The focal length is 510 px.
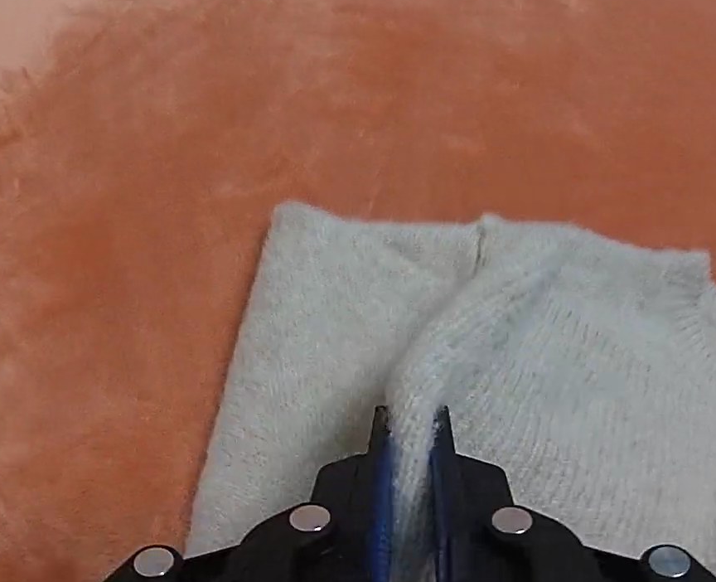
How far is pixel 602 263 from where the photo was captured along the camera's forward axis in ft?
0.69

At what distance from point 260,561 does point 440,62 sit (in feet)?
0.91

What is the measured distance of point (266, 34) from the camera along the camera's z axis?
256mm

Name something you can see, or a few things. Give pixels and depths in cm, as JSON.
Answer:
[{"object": "orange blanket", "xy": [248, 81], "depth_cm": 23.6}, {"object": "cream knit sweater", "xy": [621, 396], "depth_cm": 18.1}]

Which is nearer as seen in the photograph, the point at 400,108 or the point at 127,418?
the point at 127,418

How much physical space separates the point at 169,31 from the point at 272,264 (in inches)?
6.59

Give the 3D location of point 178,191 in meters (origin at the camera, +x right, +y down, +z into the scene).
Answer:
(-0.075, -0.041, 0.200)

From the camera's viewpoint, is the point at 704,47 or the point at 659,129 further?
the point at 704,47

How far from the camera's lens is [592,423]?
172 mm

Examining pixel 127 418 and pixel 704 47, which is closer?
pixel 127 418

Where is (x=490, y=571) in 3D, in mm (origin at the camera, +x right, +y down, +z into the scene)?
(19, 42, 66)

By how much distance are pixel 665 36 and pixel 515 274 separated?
389mm

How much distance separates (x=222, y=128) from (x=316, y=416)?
0.458ft

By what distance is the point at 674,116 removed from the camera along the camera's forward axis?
1.033ft

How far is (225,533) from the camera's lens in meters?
0.13

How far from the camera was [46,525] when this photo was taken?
0.431 feet

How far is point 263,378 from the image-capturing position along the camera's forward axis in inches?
6.18

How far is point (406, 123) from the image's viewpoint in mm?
245
